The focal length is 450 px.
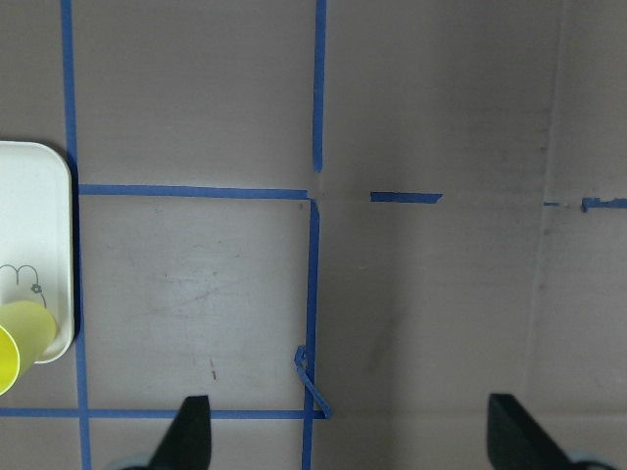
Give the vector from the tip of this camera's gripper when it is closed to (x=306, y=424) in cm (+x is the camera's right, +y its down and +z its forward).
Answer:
(-2.4, 15.0, 33.5)

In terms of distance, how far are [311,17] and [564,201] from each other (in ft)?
1.046

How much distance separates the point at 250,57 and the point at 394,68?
0.141 meters

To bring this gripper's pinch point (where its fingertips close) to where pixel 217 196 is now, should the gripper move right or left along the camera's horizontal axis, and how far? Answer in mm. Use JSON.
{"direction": "left", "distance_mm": 112}

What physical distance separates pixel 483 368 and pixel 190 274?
0.331 meters

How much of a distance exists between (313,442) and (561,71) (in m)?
0.467

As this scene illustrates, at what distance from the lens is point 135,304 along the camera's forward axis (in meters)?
0.467

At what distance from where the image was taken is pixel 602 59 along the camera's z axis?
0.453 m

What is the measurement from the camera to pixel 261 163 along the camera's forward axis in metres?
0.452

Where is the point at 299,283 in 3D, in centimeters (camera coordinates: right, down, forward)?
(-1.9, 5.1, 47.2)

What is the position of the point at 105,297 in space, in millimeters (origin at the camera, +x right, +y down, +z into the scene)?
(-218, 64, 465)

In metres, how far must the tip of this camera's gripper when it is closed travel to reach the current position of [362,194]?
0.319

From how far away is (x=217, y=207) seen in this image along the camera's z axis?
456 mm

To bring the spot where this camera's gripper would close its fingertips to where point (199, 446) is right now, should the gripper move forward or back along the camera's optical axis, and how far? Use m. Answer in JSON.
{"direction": "back", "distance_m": 0.030}

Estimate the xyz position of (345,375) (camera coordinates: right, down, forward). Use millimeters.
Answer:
(30, 152, 489)

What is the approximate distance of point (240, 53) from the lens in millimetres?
436

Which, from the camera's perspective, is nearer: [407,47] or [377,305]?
[407,47]

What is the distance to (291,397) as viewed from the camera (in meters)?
0.490

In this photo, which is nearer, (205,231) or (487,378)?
(205,231)

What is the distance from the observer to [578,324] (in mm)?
494

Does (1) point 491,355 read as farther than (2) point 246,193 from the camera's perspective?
Yes

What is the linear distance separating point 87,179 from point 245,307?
202 millimetres

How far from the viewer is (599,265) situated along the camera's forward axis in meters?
0.485

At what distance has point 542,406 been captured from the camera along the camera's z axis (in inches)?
19.93

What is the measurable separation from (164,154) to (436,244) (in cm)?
29.0
